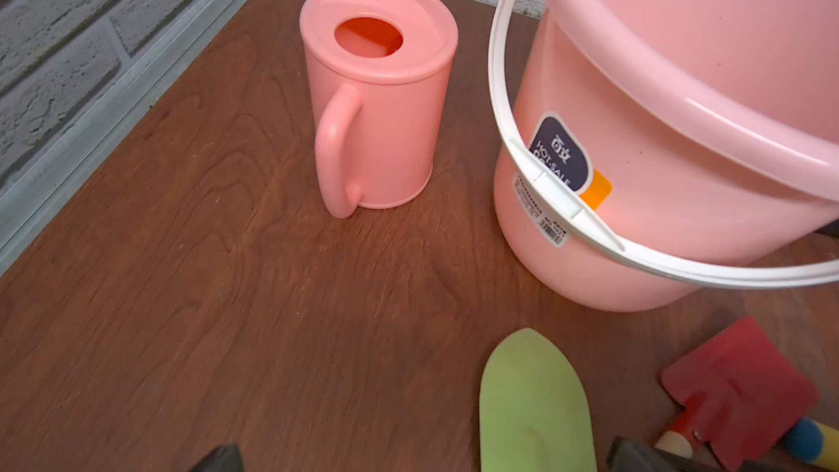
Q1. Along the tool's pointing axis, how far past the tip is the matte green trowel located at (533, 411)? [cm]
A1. About 11.2 centimetres

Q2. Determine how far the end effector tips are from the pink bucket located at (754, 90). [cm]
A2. About 30.0 centimetres

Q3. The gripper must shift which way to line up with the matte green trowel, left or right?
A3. Right

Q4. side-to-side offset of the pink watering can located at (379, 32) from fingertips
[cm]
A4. Left: 3.3 centimetres

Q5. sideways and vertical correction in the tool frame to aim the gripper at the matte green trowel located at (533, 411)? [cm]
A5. Right: 6.6 centimetres / down: 11.9 centimetres

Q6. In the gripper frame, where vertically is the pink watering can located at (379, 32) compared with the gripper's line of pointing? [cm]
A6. Up: 8.4 centimetres

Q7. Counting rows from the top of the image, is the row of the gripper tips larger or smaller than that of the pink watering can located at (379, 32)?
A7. Larger

